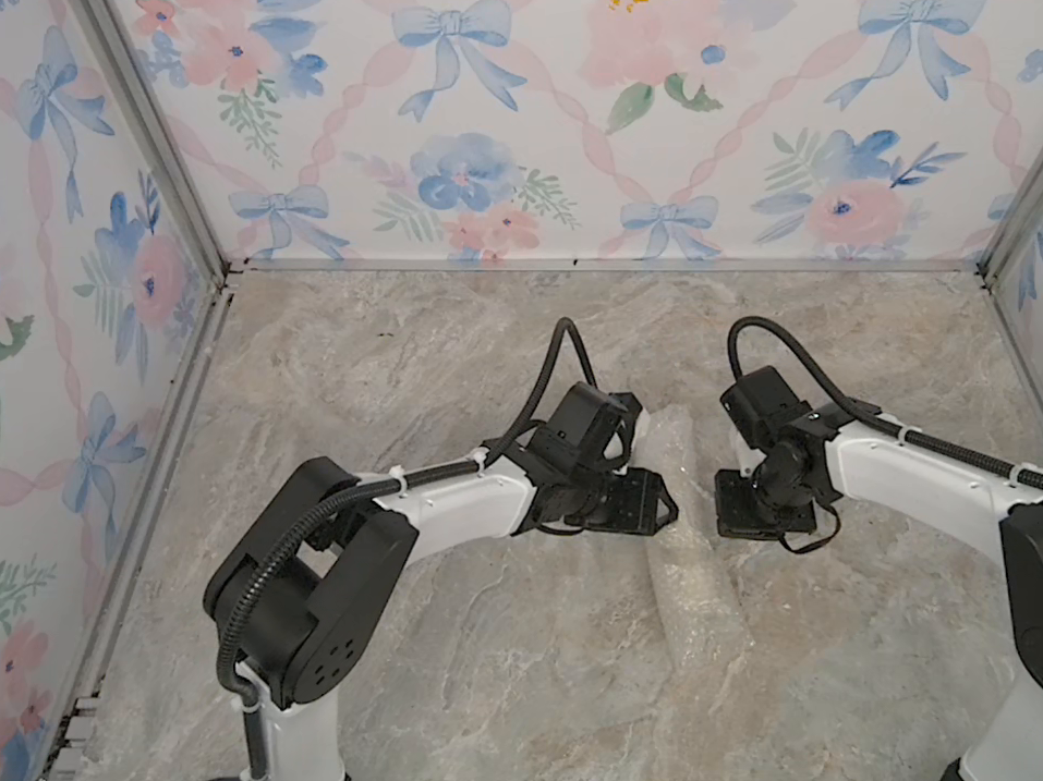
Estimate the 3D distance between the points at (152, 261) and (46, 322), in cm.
25.1
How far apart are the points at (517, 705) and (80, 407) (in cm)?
59.0
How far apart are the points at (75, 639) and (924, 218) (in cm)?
123.7
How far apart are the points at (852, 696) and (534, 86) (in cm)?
79.6
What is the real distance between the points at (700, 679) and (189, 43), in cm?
94.0
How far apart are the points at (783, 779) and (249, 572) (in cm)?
57.4
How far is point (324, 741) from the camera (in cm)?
60.8
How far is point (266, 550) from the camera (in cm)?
51.0
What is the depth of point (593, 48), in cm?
99.4
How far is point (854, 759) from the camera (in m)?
0.804
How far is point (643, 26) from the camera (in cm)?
97.7
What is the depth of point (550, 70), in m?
1.024
